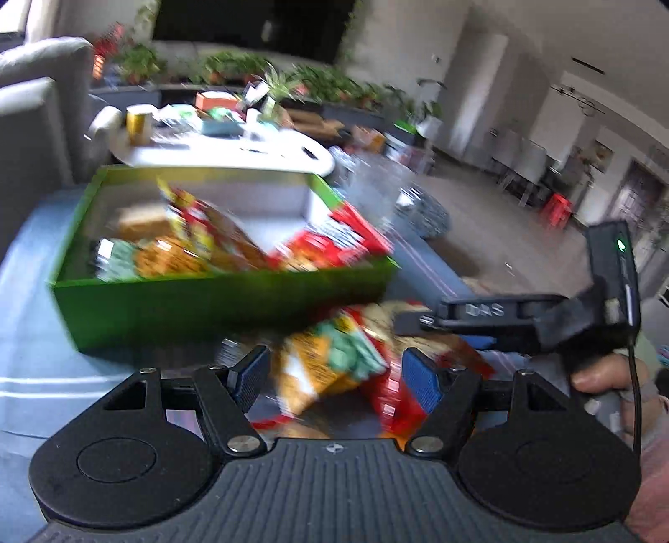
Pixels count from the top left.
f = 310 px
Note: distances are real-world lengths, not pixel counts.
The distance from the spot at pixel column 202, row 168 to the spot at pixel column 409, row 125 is 2.62m.
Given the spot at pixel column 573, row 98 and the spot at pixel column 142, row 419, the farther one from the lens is the spot at pixel column 573, row 98.
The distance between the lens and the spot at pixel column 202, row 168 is 0.30m.
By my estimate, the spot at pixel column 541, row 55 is 2.67m from the camera.
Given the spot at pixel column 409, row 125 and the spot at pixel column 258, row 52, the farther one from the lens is the spot at pixel column 409, row 125.
